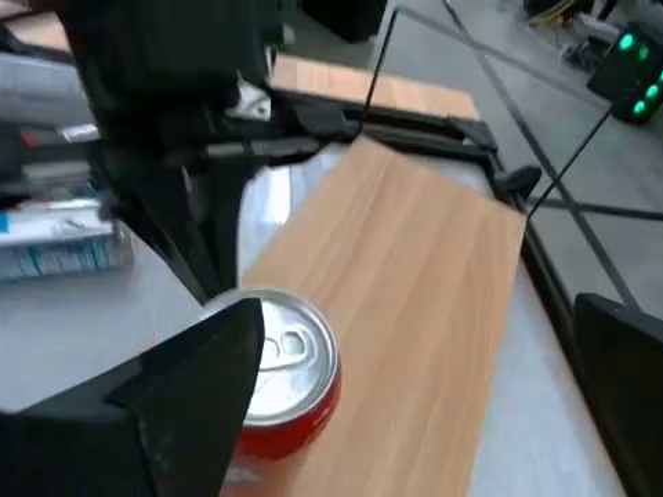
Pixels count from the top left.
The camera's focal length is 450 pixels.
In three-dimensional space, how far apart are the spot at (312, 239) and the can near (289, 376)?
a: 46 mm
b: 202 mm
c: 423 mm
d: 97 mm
b
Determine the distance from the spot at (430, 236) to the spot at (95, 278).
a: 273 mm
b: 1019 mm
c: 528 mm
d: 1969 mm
a
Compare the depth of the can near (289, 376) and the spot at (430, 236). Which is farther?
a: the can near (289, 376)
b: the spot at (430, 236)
b
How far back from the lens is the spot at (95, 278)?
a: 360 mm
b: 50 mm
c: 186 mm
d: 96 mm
a
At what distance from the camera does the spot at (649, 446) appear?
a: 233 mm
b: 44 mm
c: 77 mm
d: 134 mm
c
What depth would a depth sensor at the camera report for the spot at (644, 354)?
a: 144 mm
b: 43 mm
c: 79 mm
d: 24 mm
c
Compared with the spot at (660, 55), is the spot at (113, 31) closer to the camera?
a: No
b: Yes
b
